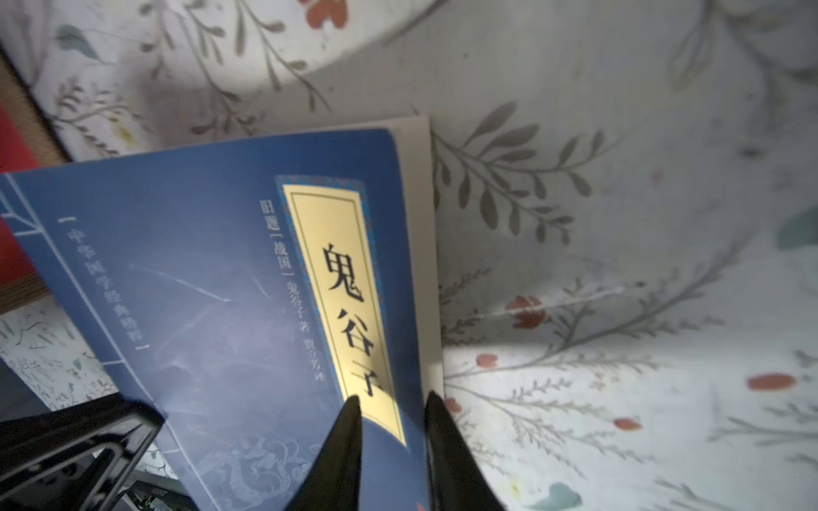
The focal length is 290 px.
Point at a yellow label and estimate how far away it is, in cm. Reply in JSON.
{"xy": [328, 213], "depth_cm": 7.4}
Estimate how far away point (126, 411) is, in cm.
11.3
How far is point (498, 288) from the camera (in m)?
0.094
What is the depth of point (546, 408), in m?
0.107
